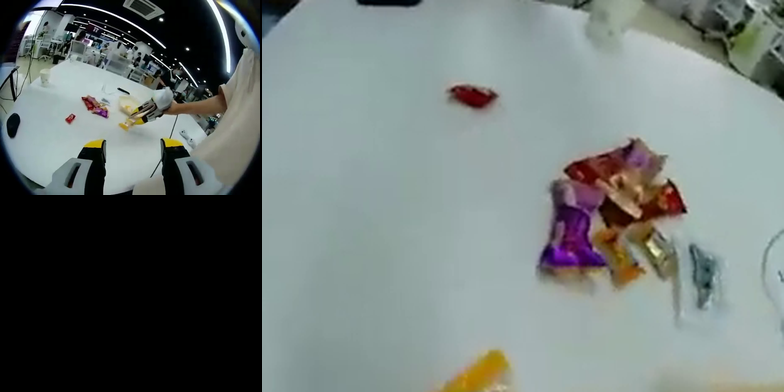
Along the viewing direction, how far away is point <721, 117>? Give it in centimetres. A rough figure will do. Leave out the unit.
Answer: 46
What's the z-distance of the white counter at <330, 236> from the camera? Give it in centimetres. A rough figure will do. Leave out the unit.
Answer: 20
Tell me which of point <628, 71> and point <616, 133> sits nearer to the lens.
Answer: point <616, 133>
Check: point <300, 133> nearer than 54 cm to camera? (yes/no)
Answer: yes
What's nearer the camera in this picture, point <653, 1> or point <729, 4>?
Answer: point <729, 4>
